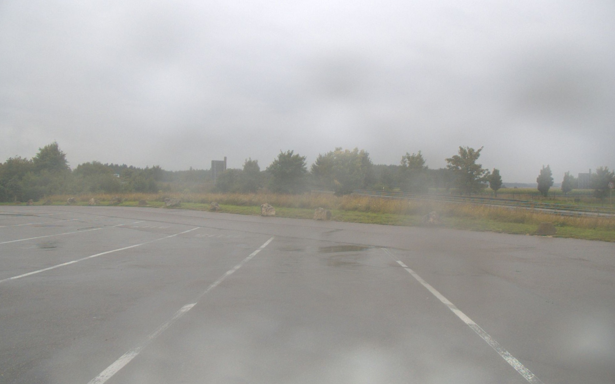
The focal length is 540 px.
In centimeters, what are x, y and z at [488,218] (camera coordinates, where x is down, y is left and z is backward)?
(112, -797, -2357)

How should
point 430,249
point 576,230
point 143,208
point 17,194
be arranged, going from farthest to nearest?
point 17,194, point 143,208, point 576,230, point 430,249

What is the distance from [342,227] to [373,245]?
5662mm

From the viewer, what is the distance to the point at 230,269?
10.6 metres

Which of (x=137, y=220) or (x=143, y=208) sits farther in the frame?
(x=143, y=208)

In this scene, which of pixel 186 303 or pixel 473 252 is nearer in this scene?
pixel 186 303

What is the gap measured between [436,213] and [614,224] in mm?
6562

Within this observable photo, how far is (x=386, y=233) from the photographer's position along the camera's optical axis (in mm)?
20105

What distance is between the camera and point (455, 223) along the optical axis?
22722mm

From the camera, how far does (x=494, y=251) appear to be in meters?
14.5

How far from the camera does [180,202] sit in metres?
39.0

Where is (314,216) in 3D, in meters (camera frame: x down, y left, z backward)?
(1.22, -0.35, -27.88)

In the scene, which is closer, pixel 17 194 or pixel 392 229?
pixel 392 229

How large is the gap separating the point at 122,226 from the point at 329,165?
137 ft

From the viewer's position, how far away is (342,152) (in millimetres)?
64004

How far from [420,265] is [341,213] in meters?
16.9

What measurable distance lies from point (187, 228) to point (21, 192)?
2295 inches

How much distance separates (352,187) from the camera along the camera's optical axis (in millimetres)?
62339

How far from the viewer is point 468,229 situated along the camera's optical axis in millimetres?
21439

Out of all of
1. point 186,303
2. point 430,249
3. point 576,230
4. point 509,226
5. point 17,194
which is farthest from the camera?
point 17,194

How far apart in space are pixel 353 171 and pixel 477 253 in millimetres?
50136

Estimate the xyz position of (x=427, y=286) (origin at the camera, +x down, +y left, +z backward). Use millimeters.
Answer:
(1503, -2003, -8931)

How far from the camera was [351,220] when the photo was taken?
1039 inches
